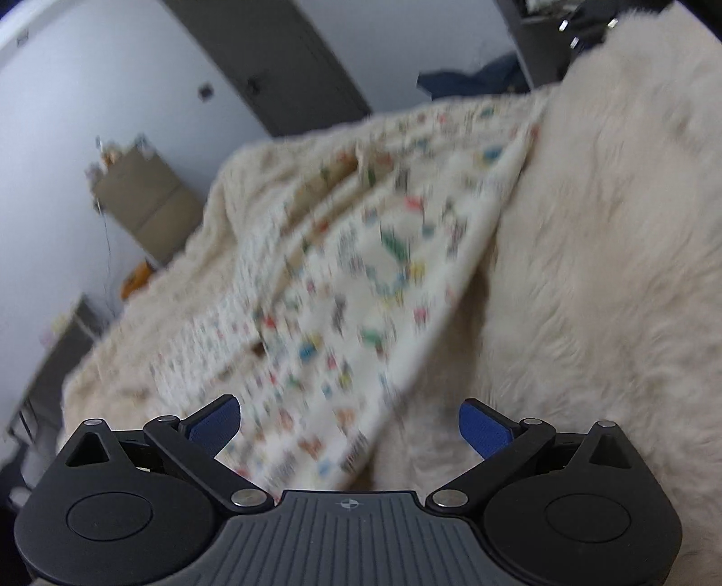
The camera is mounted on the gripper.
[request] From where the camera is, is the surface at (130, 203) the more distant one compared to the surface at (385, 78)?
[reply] no
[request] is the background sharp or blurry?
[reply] Blurry
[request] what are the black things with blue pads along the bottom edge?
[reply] Gripper fingers
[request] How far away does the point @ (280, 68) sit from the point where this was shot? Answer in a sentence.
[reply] As far as I can tell, the point @ (280, 68) is 188 cm from the camera.
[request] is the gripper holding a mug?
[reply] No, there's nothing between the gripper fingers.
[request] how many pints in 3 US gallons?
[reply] 24 pints
